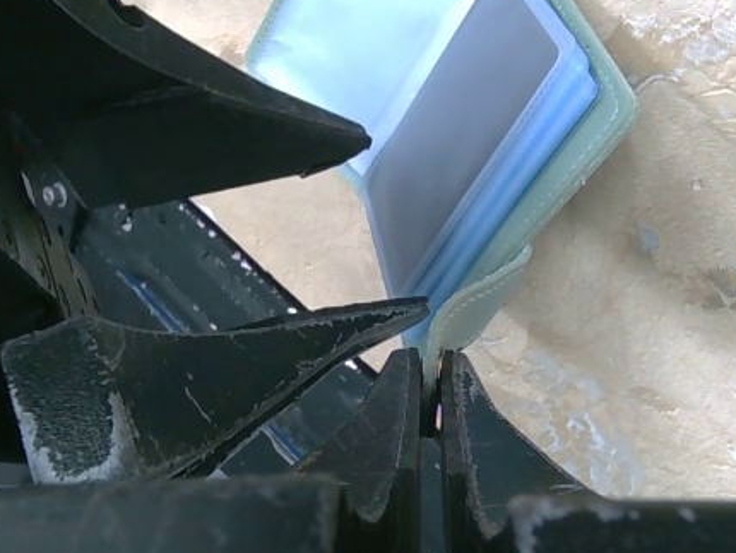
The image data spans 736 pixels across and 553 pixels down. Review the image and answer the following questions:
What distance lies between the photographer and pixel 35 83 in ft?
0.42

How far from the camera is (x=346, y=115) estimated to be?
9.50 inches

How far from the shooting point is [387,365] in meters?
0.13

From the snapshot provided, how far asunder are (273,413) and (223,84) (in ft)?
0.24

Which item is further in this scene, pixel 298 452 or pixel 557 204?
pixel 298 452

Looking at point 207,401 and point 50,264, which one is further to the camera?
point 50,264

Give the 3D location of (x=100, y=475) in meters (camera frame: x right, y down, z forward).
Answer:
(-0.030, 0.022, 0.078)

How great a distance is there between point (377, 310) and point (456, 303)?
0.062 ft

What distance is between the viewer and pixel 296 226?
11.19 inches

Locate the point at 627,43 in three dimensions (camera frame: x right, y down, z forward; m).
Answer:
(0.072, -0.065, 0.181)

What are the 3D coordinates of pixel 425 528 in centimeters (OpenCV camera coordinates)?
(2.3, 10.0, 26.4)

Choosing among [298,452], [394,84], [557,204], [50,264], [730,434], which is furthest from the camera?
[298,452]

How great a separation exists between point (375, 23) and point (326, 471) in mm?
183

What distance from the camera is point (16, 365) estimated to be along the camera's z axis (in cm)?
8.0

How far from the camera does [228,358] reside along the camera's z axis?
0.386ft

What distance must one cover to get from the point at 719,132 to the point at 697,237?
1.14 inches

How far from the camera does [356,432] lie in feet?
0.32

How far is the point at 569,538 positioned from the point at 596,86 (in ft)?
0.42

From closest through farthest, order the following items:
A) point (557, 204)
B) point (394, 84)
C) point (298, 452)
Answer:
point (557, 204)
point (394, 84)
point (298, 452)

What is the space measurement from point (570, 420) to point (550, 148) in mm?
108

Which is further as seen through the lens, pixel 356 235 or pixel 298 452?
pixel 298 452

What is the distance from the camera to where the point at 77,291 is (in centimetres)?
15.0

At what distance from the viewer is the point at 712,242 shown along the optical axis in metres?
0.18
